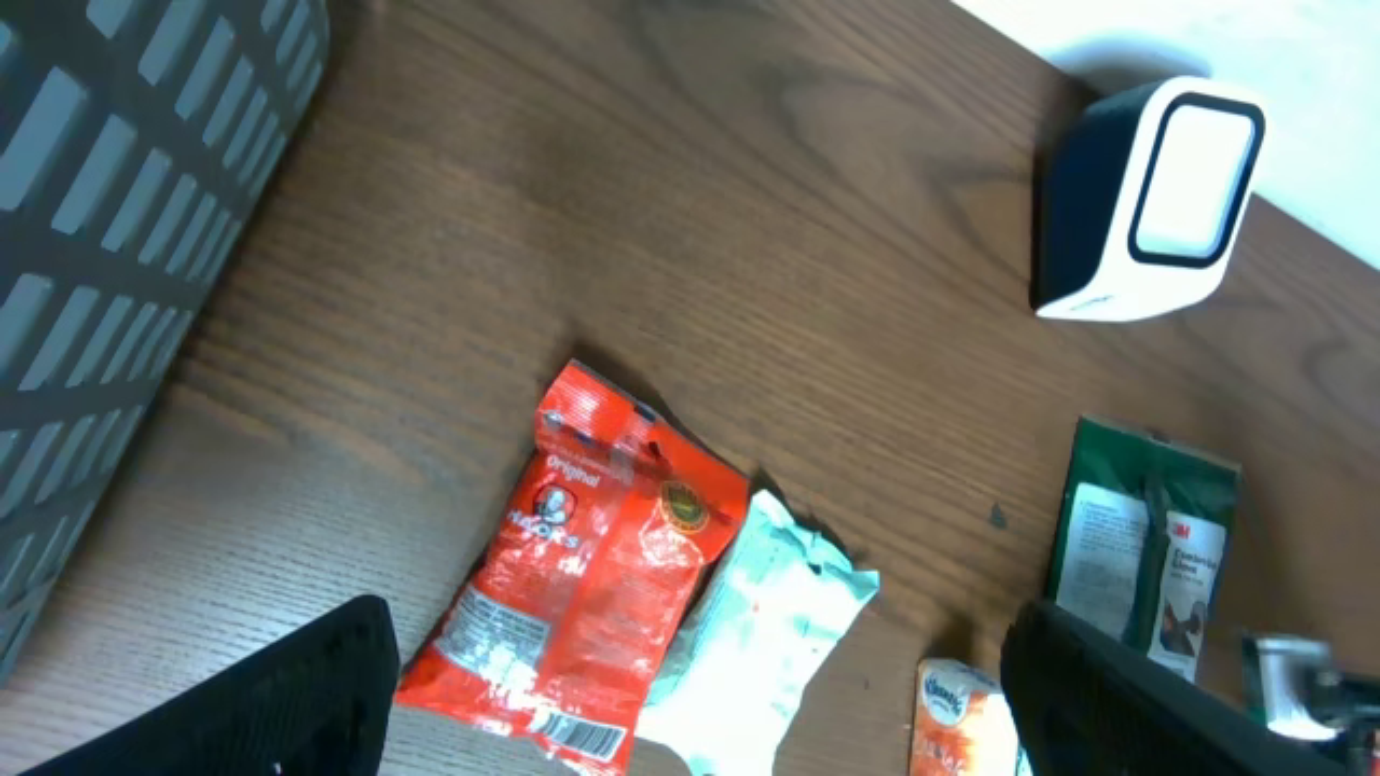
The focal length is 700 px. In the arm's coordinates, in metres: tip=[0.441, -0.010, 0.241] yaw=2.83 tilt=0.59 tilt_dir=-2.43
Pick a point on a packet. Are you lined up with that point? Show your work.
Packet: at (540, 664)
Where the gripper would land: (522, 485)
Error right in the picture ≈ 0.008 m
Error up in the picture ≈ -0.076 m
Picture right, in the arm's axes = (cos(yaw), sin(yaw)) = (cos(2.83), sin(2.83)) = (-0.952, 0.307)
Picture up, in the arm's axes = (-sin(yaw), cos(yaw)) = (-0.307, -0.952)
Move = error right × picture right + error up × picture up = 0.008 × (-0.952, 0.307) + (-0.076) × (-0.307, -0.952) = (0.016, 0.075) m
Goal = tip + move = (0.441, -0.010) + (0.016, 0.075) = (0.457, 0.065) m
Distance to move = √(0.016² + 0.075²) = 0.077 m
Lined up (within 0.02 m)? 0.077 ≥ 0.02, so no
